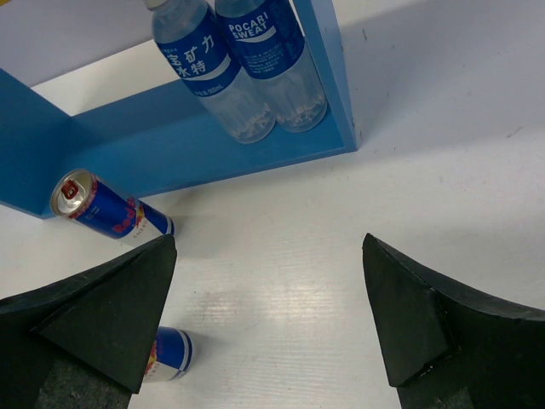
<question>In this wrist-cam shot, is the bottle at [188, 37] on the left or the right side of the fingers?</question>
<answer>My answer: left.</answer>
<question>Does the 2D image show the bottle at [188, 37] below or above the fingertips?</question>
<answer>The bottle at [188, 37] appears above the fingertips in the 2D image.</answer>
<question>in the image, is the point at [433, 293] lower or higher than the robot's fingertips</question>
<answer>In the image, the point at [433, 293] appears lower than the robot's fingertips.</answer>
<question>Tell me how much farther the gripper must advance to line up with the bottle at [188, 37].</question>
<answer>Roughly 21.3 cm.</answer>
